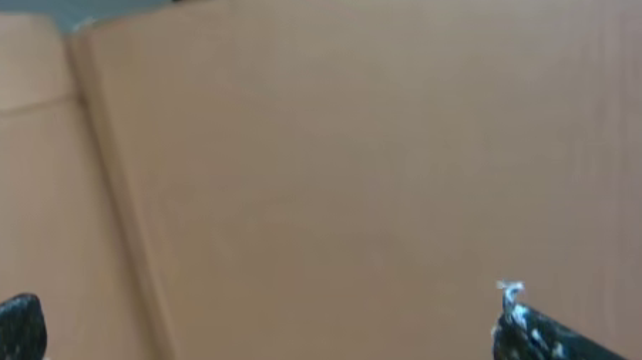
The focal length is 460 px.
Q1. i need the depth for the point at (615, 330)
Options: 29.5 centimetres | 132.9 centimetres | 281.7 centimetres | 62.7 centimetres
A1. 62.7 centimetres

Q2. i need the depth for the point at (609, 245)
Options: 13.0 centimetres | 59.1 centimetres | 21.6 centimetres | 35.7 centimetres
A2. 59.1 centimetres

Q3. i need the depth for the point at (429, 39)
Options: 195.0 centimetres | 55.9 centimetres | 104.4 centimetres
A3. 55.9 centimetres

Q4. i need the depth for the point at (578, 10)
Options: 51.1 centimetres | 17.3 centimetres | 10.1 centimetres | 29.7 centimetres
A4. 51.1 centimetres

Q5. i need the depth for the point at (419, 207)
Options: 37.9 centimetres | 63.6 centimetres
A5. 63.6 centimetres

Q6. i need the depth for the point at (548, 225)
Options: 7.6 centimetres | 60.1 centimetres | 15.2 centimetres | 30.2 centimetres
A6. 60.1 centimetres

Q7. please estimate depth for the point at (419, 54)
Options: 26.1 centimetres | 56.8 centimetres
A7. 56.8 centimetres

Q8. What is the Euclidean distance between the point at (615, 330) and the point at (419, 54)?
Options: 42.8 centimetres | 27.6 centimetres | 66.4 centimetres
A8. 42.8 centimetres

